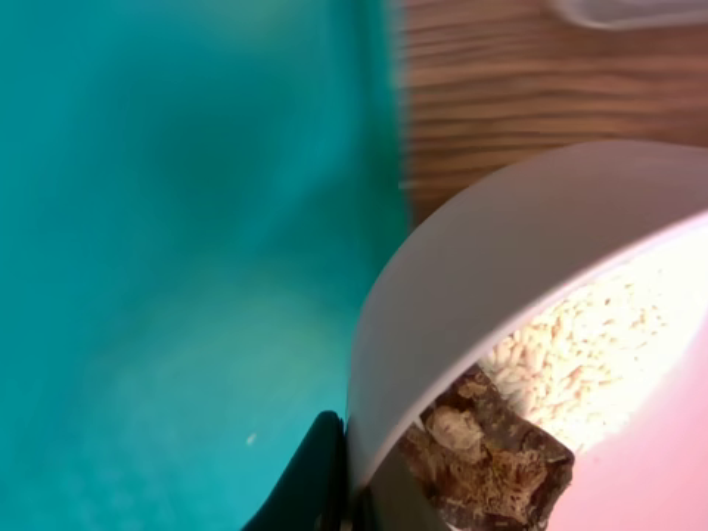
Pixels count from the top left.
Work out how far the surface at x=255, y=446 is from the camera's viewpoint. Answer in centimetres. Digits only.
24.0
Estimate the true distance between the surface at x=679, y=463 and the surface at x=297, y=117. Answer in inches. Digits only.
6.5
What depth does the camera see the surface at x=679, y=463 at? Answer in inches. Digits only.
4.9
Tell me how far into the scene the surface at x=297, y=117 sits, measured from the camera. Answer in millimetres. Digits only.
188
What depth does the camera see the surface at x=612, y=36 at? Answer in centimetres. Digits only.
21.1
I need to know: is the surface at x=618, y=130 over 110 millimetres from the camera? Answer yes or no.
yes
